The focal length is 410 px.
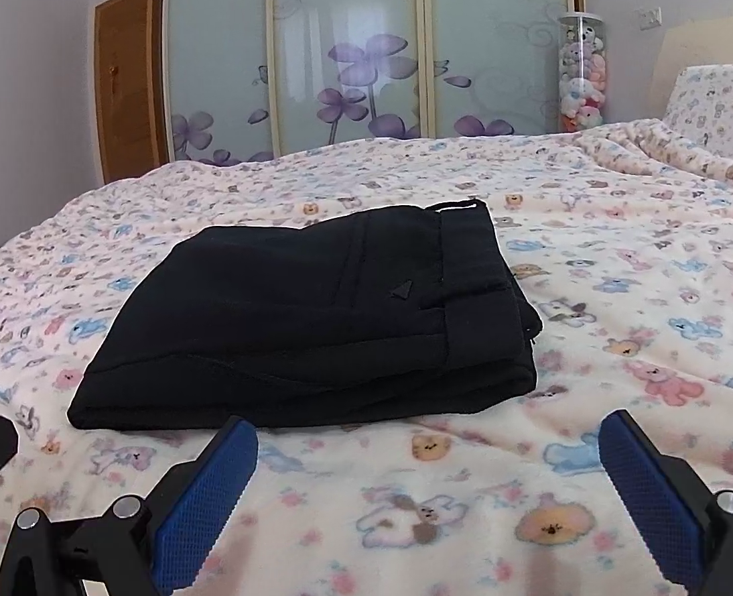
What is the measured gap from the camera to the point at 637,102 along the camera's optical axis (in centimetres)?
134.9

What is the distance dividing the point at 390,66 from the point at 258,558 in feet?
7.34

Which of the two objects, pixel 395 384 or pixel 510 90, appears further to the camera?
pixel 510 90

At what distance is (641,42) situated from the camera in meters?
1.22

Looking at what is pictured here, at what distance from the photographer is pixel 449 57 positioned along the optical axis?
1.88 m

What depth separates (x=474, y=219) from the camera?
310 mm

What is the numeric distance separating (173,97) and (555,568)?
2666mm

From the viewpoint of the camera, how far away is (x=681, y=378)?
6.48 inches

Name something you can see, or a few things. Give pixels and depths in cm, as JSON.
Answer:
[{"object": "wall switch", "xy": [650, 16], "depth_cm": 109.8}]

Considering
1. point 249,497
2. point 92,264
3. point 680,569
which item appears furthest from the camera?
point 92,264

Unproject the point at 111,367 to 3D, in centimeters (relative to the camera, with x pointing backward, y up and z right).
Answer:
(-24.2, -4.6, -17.7)

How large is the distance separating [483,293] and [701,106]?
1.03 m

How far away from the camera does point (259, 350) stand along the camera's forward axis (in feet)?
0.76

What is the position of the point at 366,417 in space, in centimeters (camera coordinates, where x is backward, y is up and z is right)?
(-20.8, -6.1, -0.1)

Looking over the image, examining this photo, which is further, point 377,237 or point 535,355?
point 377,237

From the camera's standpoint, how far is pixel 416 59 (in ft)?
6.25

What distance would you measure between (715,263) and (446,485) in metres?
0.36

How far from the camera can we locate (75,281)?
46.2 centimetres
